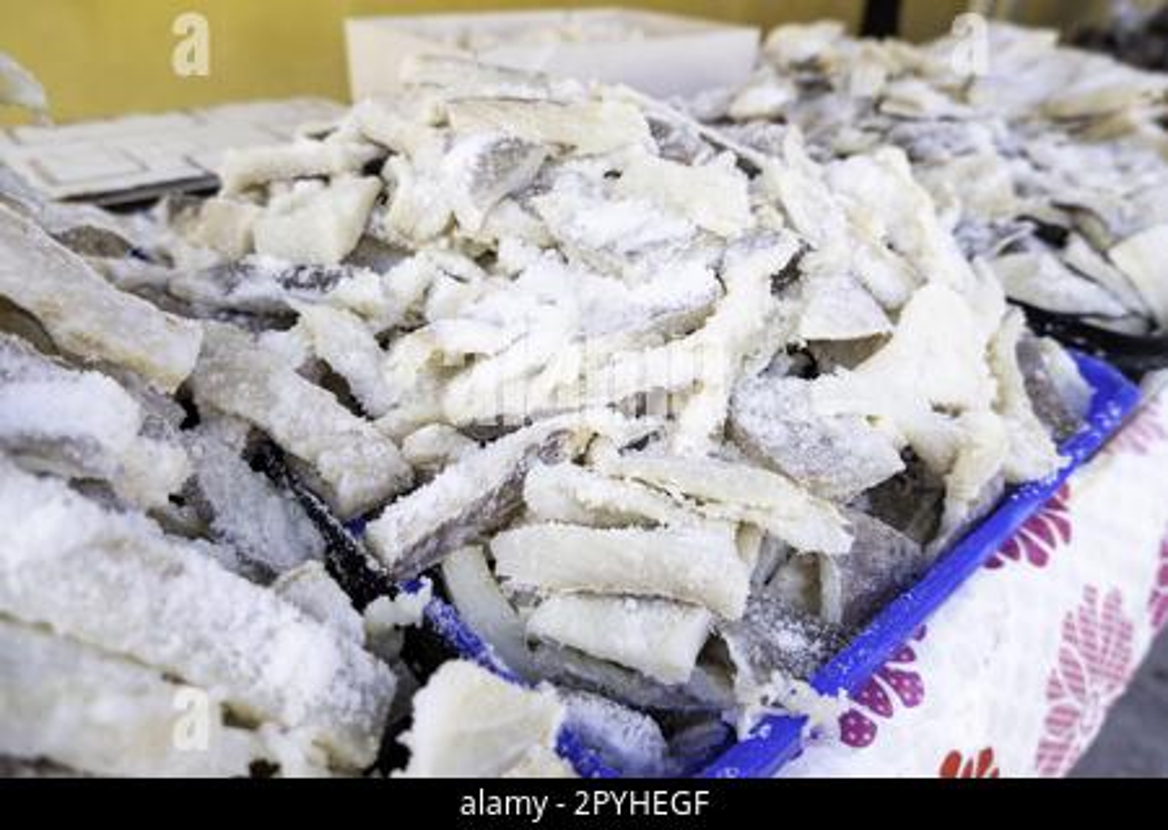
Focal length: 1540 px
In reality, the salted fish fillet at (478, 491) is 4.5 cm wide.
The object referred to as the salt-crusted fish piece at (626, 564) is roughly 14.0 cm long.
